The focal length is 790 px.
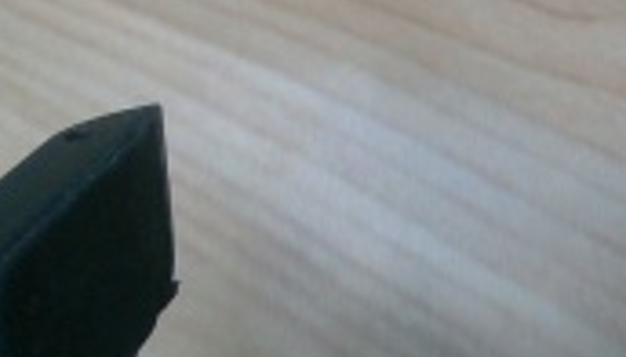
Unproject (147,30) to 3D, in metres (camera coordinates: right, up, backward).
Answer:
(-0.035, 0.032, -0.175)

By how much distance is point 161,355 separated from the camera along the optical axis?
0.135 metres

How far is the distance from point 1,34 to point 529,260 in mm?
125

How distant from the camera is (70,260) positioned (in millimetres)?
74

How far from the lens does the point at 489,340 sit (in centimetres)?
12.5

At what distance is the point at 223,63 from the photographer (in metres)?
0.166

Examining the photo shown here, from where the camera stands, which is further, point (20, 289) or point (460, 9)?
point (460, 9)

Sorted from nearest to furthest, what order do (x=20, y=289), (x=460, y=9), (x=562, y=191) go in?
(x=20, y=289)
(x=562, y=191)
(x=460, y=9)

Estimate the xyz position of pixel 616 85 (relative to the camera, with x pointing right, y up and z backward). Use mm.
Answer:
(58, 18, -144)

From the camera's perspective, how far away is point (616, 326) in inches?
4.80

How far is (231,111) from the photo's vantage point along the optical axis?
0.520 feet

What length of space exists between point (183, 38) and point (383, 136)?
0.051m

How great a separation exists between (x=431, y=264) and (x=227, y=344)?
3.6 centimetres

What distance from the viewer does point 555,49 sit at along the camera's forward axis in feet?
0.497

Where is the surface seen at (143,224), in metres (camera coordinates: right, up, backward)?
(-0.017, -0.005, -0.087)

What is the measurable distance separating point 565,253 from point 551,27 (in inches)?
1.98

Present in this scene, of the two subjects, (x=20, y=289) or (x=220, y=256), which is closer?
(x=20, y=289)

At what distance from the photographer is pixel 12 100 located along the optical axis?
0.171 m

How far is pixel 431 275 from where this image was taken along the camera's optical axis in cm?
13.3

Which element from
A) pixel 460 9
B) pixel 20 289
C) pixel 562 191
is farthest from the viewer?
pixel 460 9

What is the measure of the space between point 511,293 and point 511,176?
2.2 cm

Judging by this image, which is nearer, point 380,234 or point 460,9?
point 380,234

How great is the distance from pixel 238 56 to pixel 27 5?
5.4cm
